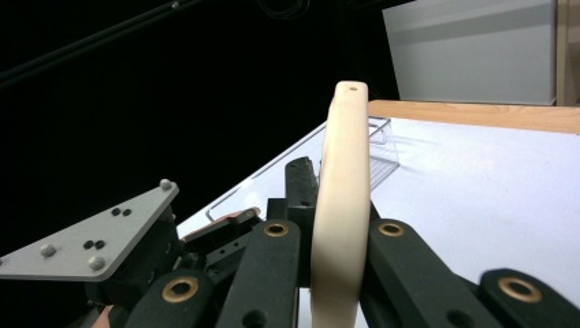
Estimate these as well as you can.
What is the depth value of point column 75, row 168?

Approximately 38.6 inches.

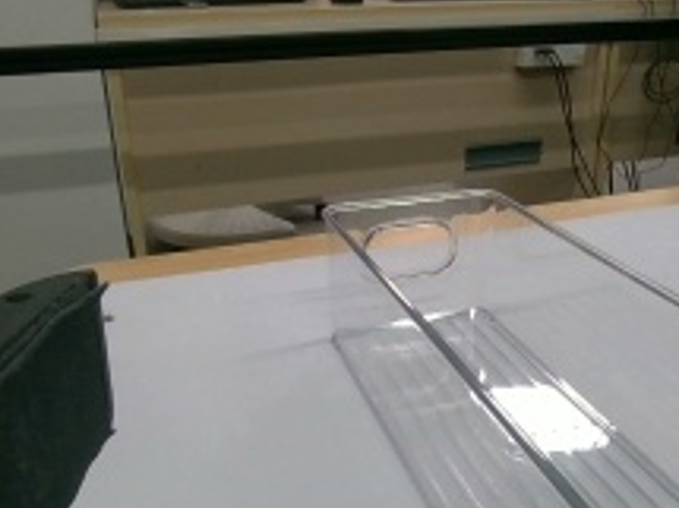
What is the depth value of point column 213, row 77?

Approximately 56.2 inches.

